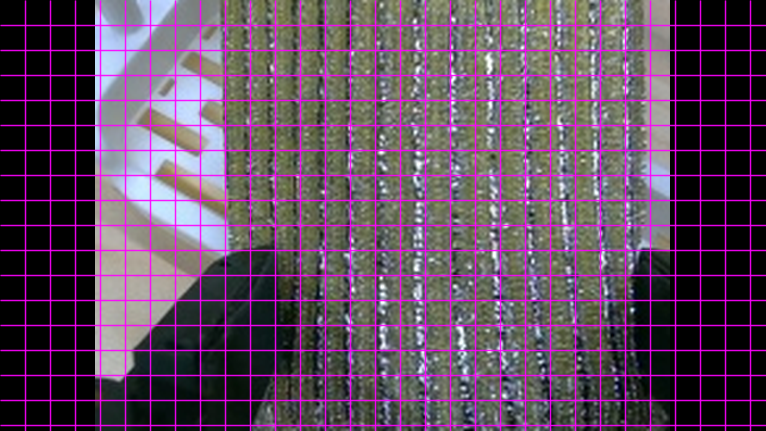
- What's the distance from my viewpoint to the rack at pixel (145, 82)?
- 0.138m
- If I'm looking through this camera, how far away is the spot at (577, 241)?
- 0.085m
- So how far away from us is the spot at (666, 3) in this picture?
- 0.179m
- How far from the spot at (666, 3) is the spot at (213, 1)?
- 0.136m
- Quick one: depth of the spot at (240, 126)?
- 0.095m
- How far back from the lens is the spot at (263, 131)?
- 0.093m
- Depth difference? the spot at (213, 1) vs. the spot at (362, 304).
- 0.061m
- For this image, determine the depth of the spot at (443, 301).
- 0.085m
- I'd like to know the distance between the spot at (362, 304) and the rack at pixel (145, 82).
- 0.087m
